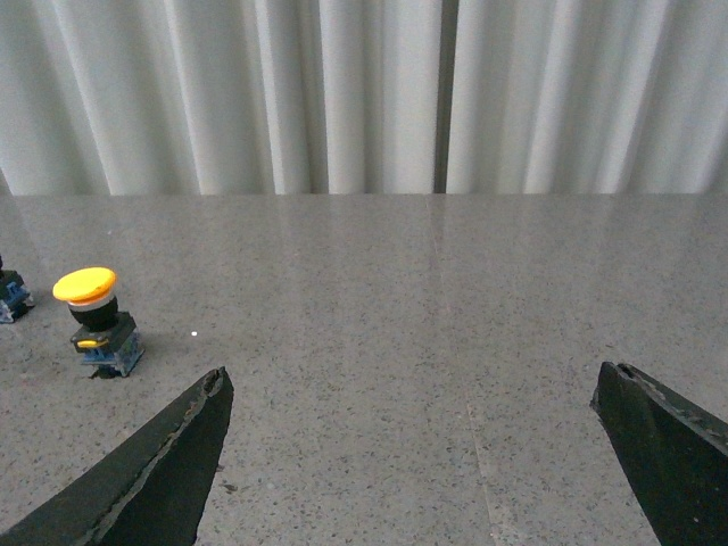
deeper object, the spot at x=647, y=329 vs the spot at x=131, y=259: The spot at x=131, y=259
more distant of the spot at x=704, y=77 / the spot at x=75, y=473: The spot at x=704, y=77
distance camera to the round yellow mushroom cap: 322 mm
